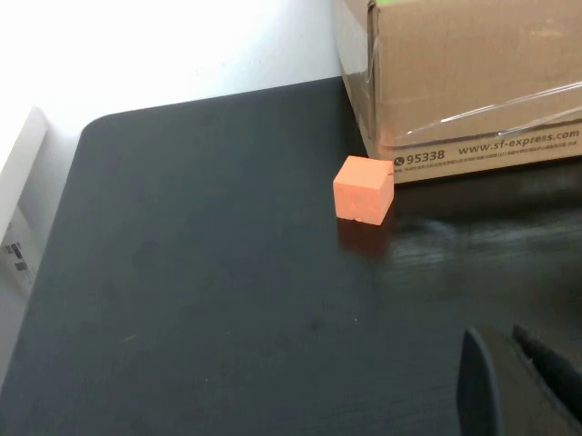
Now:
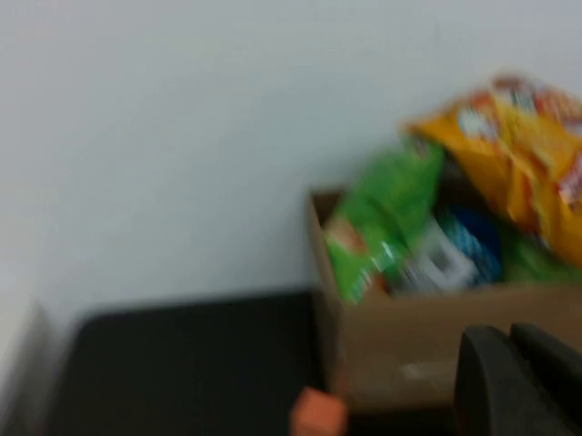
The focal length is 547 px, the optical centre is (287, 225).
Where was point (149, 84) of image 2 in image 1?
out of view
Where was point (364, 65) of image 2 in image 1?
out of view
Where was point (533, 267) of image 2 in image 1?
out of view
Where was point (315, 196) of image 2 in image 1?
out of view
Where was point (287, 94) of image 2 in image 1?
out of view
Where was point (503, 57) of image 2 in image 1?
out of view
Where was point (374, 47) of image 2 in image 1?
out of view
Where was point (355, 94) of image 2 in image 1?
out of view
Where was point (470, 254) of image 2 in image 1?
out of view
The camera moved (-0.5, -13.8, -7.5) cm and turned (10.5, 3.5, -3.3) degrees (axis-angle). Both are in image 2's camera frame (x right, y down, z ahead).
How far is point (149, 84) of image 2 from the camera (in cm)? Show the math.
In image 1: out of view, so can't triangulate
Depth ≈ 53.0 cm
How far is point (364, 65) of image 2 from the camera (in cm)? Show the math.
In image 1: out of view, so can't triangulate
Depth ≈ 54.1 cm
